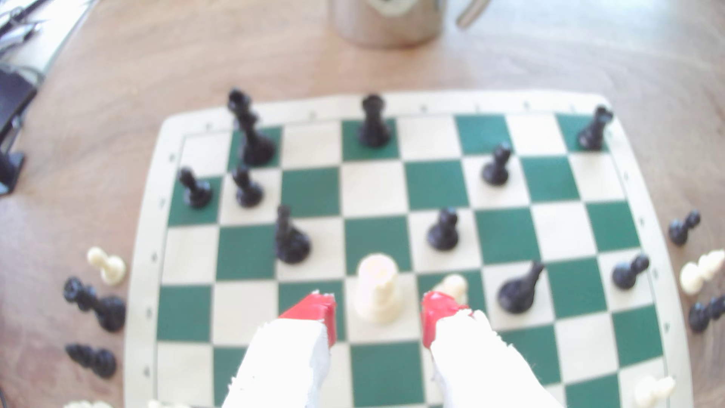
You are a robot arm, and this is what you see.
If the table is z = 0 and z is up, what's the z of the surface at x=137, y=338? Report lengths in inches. 0.0 inches
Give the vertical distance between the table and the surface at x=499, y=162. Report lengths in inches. 0.7 inches
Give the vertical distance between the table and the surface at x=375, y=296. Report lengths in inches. 1.0 inches
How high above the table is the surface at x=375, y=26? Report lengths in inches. 0.9 inches
